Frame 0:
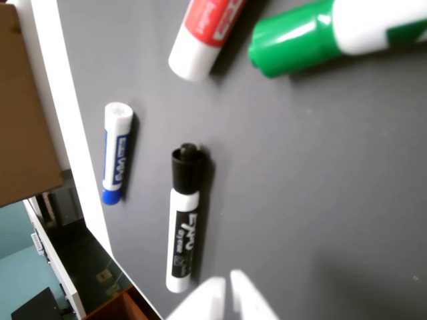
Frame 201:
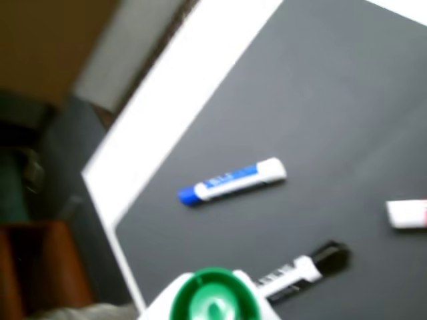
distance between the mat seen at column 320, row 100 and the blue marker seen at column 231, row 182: 114 millimeters
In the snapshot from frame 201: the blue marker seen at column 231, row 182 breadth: 21 millimeters
